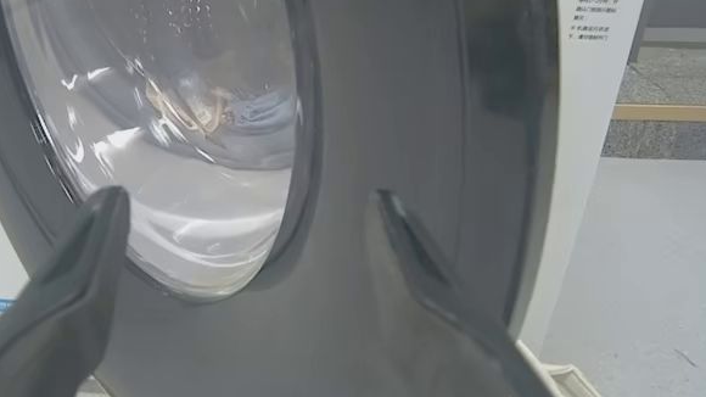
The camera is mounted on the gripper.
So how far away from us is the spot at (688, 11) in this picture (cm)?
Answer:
139.2
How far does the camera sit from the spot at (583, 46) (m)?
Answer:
0.463
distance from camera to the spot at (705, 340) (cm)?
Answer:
86.5
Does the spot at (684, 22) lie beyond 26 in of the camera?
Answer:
Yes
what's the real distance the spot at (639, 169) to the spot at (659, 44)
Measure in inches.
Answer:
14.1
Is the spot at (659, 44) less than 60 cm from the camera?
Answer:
No
